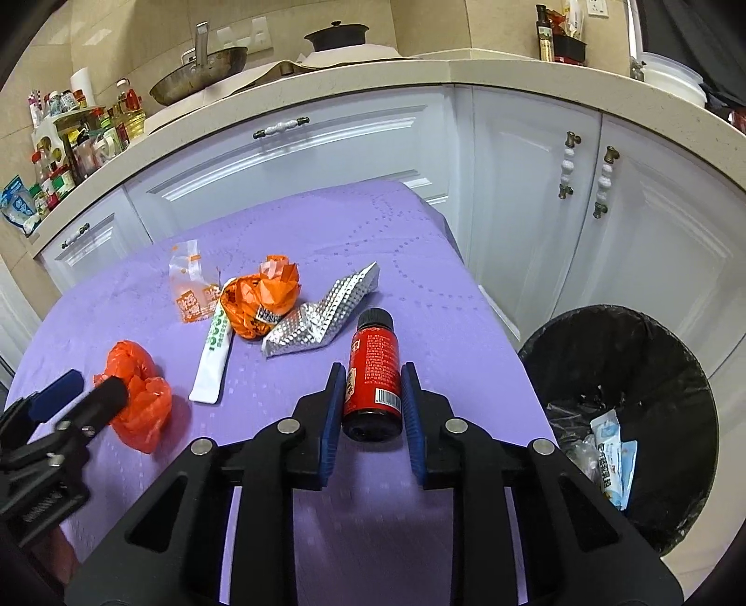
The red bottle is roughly 22 millimeters across.
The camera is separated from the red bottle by 116 millimeters.
